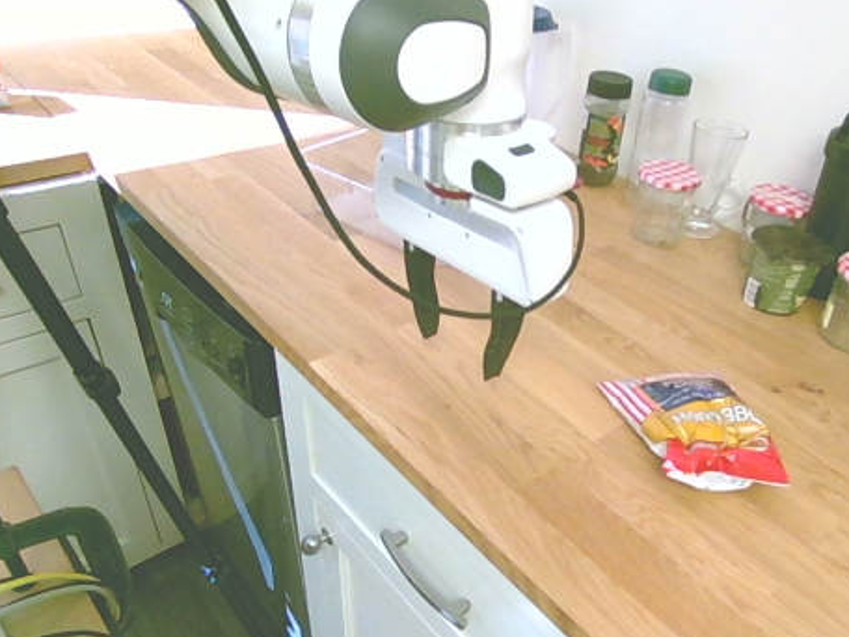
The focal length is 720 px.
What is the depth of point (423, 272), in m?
0.633
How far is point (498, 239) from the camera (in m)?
0.537
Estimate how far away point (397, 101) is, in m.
0.414
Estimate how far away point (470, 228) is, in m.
0.555
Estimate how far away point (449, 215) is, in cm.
56.7
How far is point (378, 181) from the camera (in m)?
0.616
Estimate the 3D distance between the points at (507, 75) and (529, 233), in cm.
10.7
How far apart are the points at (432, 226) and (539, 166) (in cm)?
12.2
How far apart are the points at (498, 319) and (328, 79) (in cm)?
23.1
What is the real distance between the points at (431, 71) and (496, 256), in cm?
15.9
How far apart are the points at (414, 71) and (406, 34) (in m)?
0.020
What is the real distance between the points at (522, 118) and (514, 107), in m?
0.014
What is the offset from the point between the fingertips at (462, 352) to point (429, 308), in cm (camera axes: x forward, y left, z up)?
0.1, 3.1, 4.1
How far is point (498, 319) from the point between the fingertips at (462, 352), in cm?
8.4
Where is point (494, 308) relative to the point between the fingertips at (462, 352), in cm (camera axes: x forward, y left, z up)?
-7.4, -3.1, 3.4
